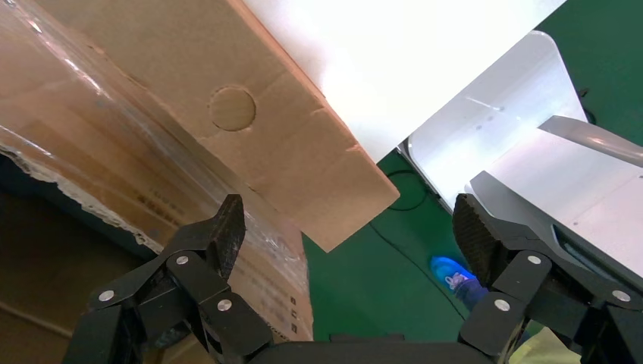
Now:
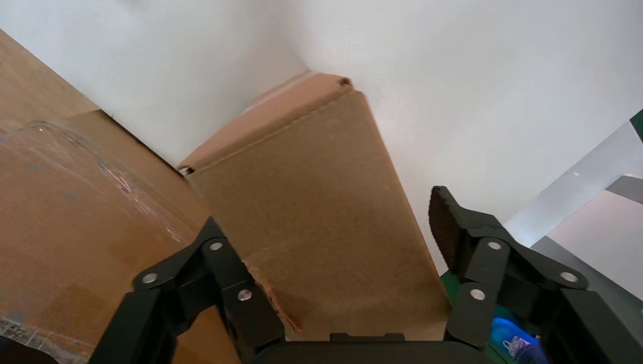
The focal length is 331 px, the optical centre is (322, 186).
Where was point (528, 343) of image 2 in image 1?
[466, 278]
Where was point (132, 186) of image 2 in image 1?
[43, 30]
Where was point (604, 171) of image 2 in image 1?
[537, 111]
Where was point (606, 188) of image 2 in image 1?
[538, 127]
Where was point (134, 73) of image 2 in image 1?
out of view
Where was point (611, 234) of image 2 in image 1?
[536, 165]
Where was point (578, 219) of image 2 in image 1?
[512, 155]
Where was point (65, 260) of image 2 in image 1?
out of view
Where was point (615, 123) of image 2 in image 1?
[527, 29]
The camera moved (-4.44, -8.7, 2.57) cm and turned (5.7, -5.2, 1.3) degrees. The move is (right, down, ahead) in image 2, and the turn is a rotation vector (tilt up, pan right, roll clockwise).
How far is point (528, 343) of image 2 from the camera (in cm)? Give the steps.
Match in image 1: (466, 278)
Lens distortion: small
With the camera's turn undone = (466, 278) rotated by (-5.7, 5.2, -1.3) degrees = (512, 316)
Parallax in y = 316 - 343 = -27 px
Pixels from centre = 316 - 186 = 130 px
Depth = (focal length · move down - pixels from centre · move ahead) / parallax = (331 · (-8.7) - 130 · 2.57) / (-27) = (-2879.7 - 334.1) / (-27) = -3213.8 / (-27) = 119.0 cm
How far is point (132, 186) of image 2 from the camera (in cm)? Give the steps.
Match in image 1: (43, 30)
Lens distortion: small
With the camera's turn undone = (43, 30) rotated by (-5.7, 5.2, -1.3) degrees = (97, 83)
Parallax in y = 83 - 186 = -103 px
Pixels from centre = 83 - 186 = -103 px
Depth = (focal length · move down - pixels from centre · move ahead) / parallax = (331 · (-8.7) - (-103) · 2.57) / (-103) = (-2879.7 - (-264.71)) / (-103) = -2614.99 / (-103) = 25.4 cm
